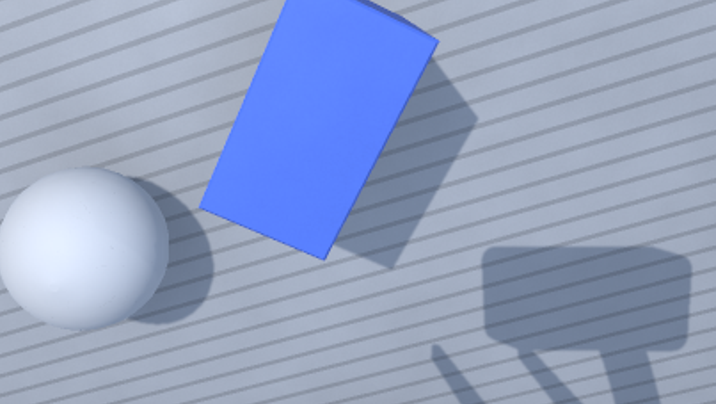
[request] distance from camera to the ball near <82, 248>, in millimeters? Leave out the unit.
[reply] 184
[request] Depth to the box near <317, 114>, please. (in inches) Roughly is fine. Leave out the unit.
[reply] 6
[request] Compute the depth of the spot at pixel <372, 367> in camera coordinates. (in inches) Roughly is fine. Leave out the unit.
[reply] 11
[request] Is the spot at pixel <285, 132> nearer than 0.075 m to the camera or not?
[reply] no
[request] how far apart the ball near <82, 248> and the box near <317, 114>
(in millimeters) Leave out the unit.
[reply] 90
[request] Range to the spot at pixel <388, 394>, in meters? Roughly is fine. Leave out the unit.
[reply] 0.28
